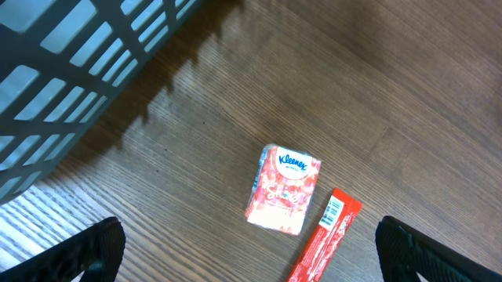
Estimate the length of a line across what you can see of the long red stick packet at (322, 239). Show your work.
Real size ≈ 2.9 cm
Endpoints: (313, 235), (337, 247)
Size in pixels = √((337 - 313)² + (247 - 235)²) = 27 px
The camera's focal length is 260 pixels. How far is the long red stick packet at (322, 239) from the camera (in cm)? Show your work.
Depth = focal length × real size / size in pixels = 260 × 2.9 / 27 = 27.9 cm
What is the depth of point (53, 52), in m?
0.111
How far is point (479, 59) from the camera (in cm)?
30.4
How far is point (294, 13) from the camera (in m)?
0.274
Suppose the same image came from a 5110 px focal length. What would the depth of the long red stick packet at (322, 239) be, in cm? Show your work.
Depth = focal length × real size / size in pixels = 5110 × 2.9 / 27 = 548.9 cm
